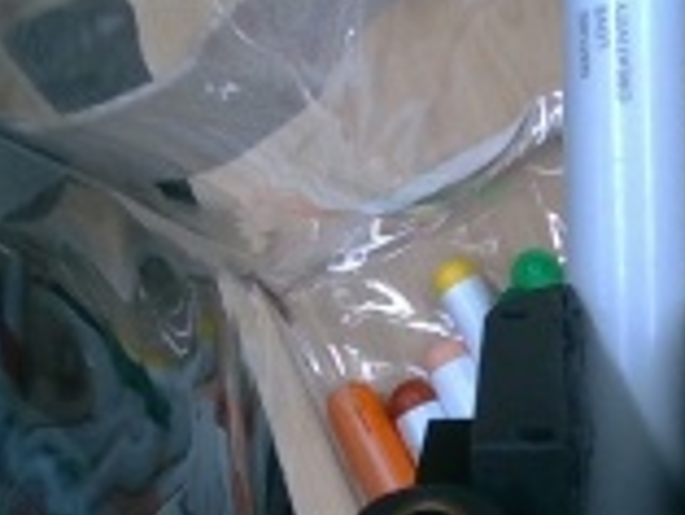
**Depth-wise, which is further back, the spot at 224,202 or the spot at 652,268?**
The spot at 224,202.

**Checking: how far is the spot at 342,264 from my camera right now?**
31.7 cm.

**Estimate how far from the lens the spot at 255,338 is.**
31.8 cm.

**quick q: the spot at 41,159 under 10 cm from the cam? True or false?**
False.

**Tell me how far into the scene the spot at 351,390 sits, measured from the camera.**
29.5 cm.

